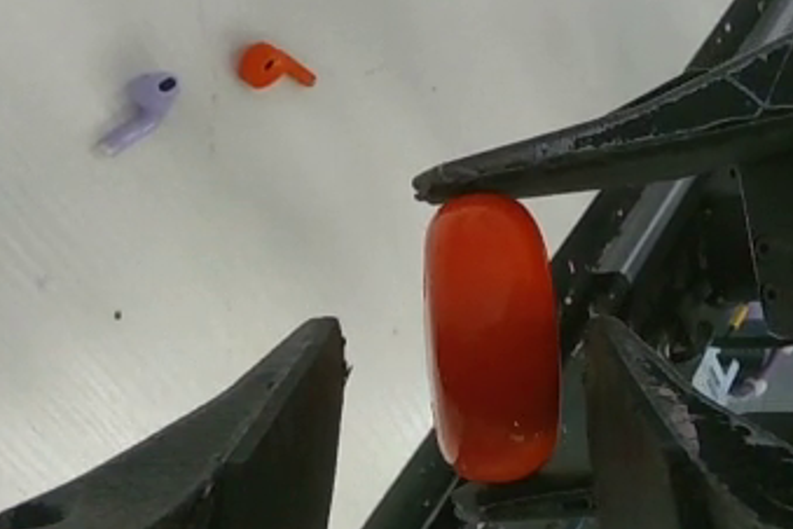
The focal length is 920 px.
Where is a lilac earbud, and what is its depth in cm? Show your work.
Pixel: (155, 90)
Edge pixels: (122, 149), (160, 74)
Apparent span = sqrt((160 - 122)^2 + (149 - 74)^2) = 84 px
Real span ≈ 2.6 cm
Depth = focal length * real span / apparent span = 920 * 2.6 / 84 = 28.5 cm
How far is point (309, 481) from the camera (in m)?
0.112
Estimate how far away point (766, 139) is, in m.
0.148
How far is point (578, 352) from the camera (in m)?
0.446
